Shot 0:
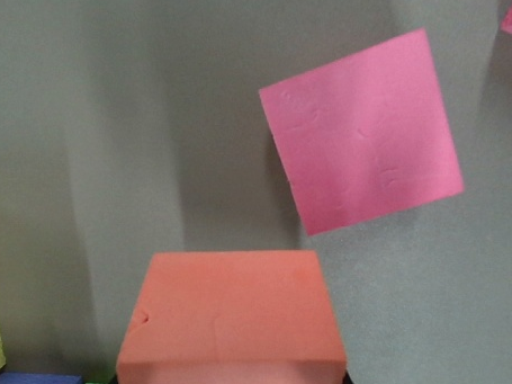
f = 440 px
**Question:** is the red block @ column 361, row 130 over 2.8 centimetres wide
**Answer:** Yep

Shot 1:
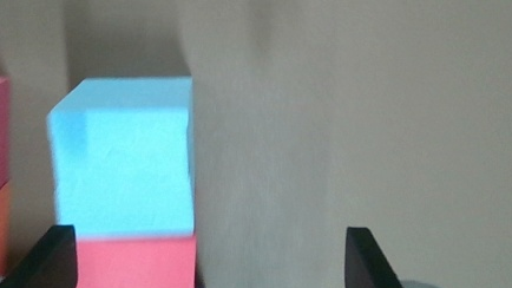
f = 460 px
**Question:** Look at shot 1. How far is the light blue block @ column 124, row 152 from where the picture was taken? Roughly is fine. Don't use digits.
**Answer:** Nineteen centimetres

